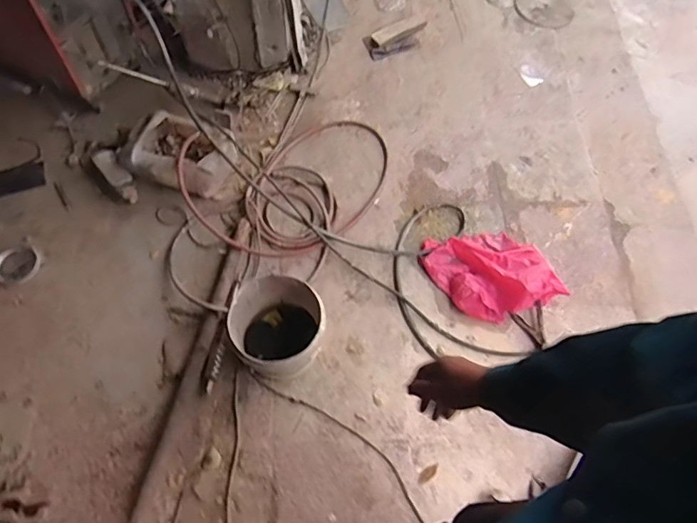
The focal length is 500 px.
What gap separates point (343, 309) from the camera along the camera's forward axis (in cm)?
158.5

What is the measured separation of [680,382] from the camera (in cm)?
40.8

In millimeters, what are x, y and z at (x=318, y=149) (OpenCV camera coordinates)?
(-110, -408, 1809)

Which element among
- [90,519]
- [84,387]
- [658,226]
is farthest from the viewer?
[658,226]

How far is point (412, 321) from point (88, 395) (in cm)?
98.7

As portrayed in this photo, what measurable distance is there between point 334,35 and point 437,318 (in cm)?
127.9

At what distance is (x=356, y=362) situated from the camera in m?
1.52

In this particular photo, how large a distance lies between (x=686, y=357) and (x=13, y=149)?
2108 millimetres

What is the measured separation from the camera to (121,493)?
53.08 inches

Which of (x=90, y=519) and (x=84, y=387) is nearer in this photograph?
(x=90, y=519)

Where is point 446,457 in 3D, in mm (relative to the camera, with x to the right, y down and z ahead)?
(279, 558, 1418)

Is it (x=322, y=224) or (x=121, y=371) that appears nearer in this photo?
(x=121, y=371)

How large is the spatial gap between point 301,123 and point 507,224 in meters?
0.84

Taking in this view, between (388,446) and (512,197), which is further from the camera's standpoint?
(512,197)

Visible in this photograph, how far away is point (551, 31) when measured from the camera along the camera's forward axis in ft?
6.81

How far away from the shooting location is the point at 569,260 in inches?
66.17

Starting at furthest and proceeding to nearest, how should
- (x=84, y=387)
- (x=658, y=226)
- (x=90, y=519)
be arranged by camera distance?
(x=658, y=226) > (x=84, y=387) > (x=90, y=519)

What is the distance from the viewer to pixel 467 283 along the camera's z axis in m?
1.60

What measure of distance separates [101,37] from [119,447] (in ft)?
4.50

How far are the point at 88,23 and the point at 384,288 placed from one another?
4.395ft

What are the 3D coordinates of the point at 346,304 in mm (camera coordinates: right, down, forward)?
(-6, 138, 1596)

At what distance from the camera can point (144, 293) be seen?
5.240 ft

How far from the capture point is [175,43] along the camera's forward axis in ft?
6.28
